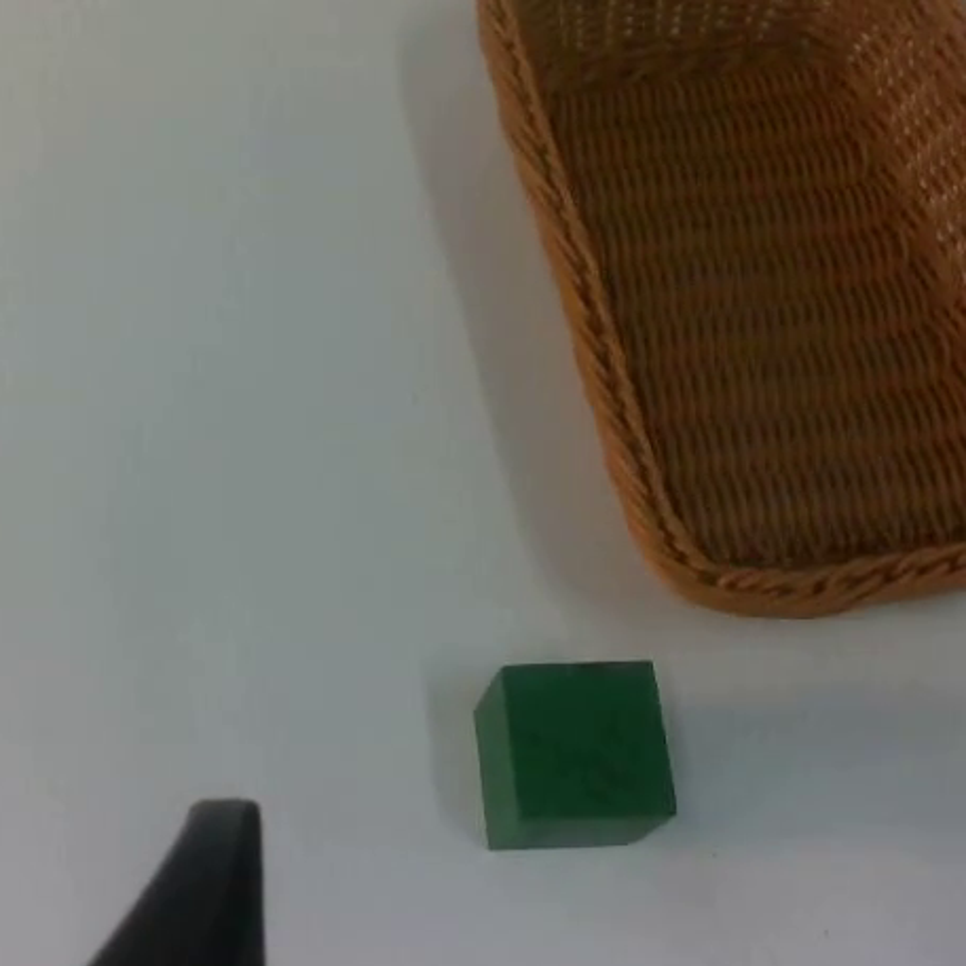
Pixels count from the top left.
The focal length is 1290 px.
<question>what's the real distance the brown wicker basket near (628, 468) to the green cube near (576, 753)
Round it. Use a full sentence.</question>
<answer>Measured point to point, the brown wicker basket near (628, 468) and the green cube near (576, 753) are 0.09m apart.</answer>
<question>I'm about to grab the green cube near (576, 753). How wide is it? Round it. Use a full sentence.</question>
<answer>For the green cube near (576, 753), the width is 0.06m.</answer>
